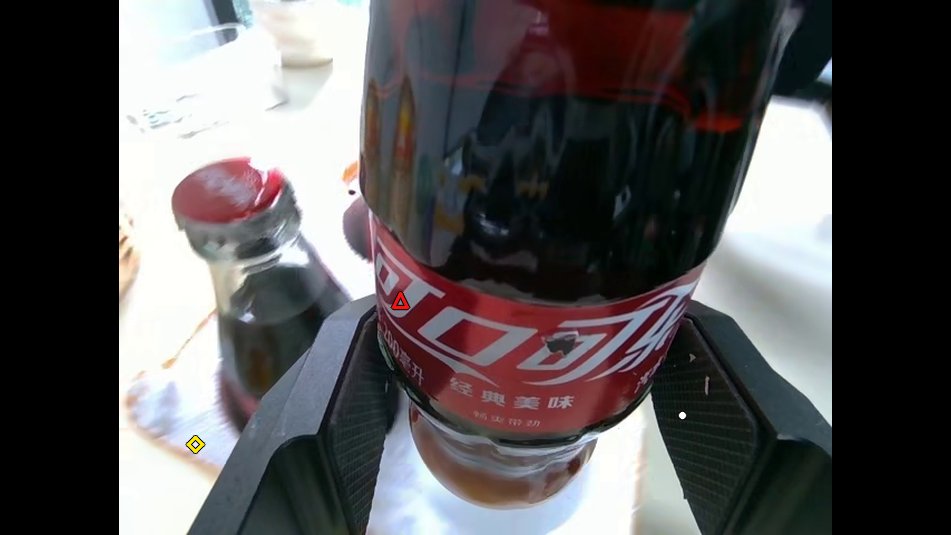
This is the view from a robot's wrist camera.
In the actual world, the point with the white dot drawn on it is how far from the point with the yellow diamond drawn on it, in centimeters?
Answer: Approximately 15.0 cm.
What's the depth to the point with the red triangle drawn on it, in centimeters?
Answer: Approximately 6.1 cm.
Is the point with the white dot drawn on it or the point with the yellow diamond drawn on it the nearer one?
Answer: The point with the white dot drawn on it.
